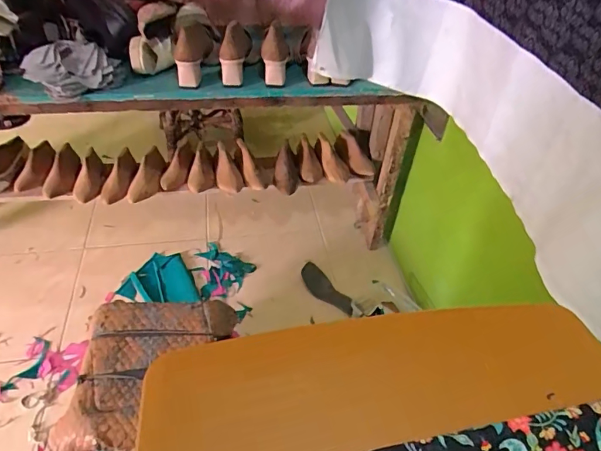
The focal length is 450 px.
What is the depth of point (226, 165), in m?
1.348
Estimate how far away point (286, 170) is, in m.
1.386
